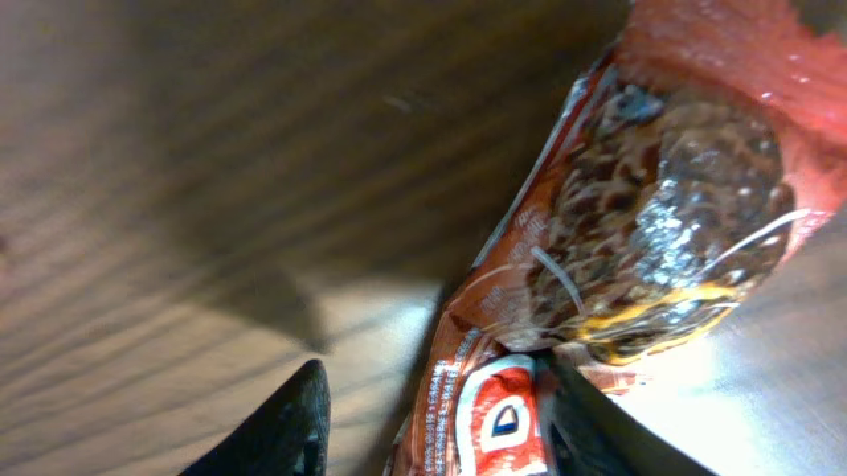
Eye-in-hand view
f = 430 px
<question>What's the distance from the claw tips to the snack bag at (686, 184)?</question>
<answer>6.6 centimeters</answer>
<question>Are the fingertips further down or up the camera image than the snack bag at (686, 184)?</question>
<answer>down</answer>
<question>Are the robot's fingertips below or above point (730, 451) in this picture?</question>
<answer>above</answer>
